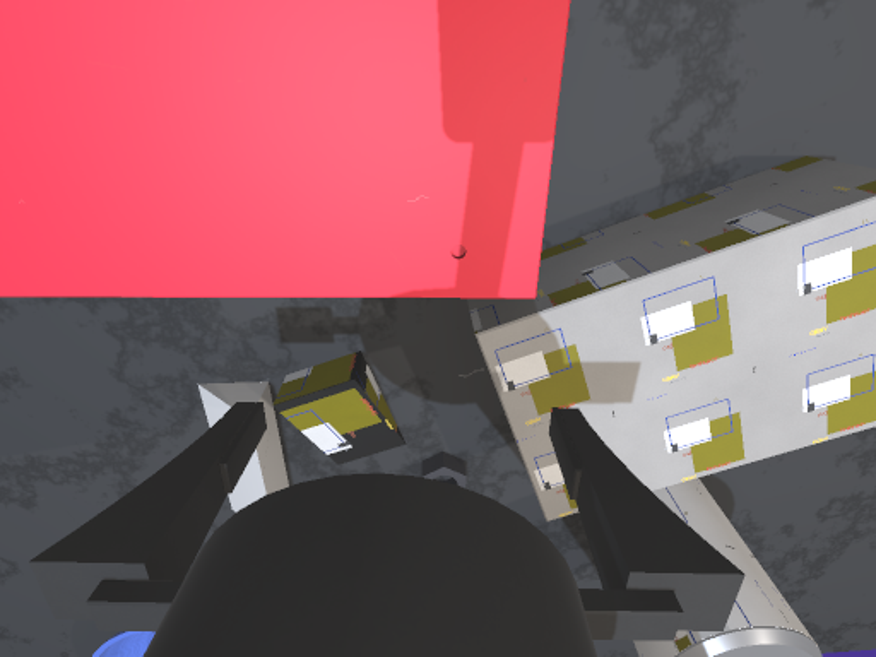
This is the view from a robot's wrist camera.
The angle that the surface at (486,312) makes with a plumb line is 0°.
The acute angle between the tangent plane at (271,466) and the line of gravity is 0°.
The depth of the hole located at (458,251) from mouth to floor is 3 mm.
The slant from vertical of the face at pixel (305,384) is 0°.
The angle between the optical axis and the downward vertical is 27°.
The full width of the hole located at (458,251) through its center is 5 mm.
